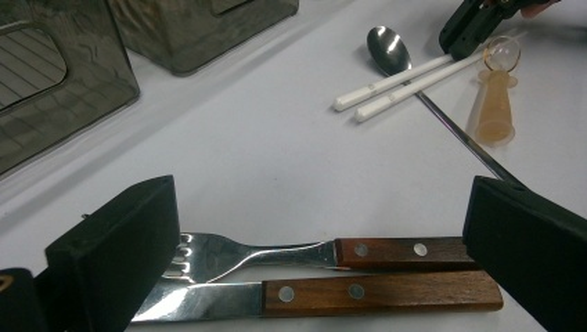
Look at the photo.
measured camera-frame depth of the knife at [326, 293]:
11.6 cm
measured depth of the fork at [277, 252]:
13.3 cm
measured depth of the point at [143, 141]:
17.2 cm
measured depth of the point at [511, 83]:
22.7 cm
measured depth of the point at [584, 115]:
22.3 cm
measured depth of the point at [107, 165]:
16.0 cm
